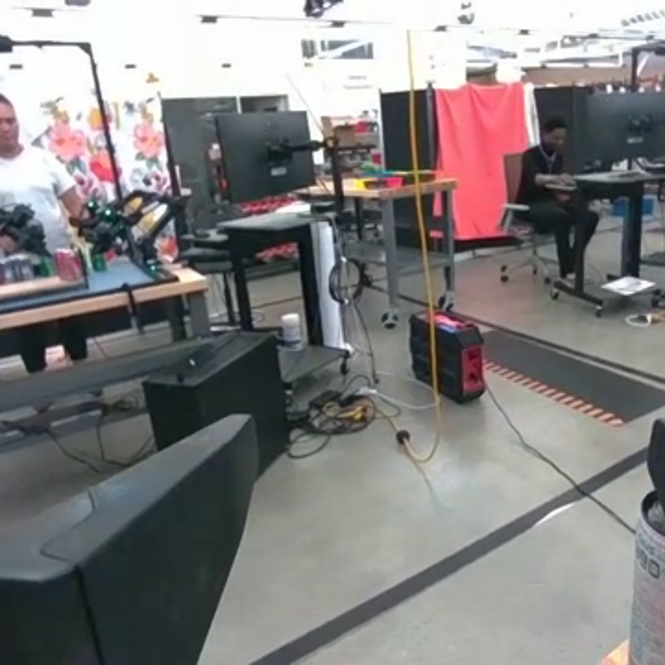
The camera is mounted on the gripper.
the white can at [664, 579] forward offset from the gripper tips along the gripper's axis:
172 mm.
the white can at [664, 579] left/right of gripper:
Right.
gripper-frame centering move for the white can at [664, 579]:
Right: 137 mm, down: 186 mm.
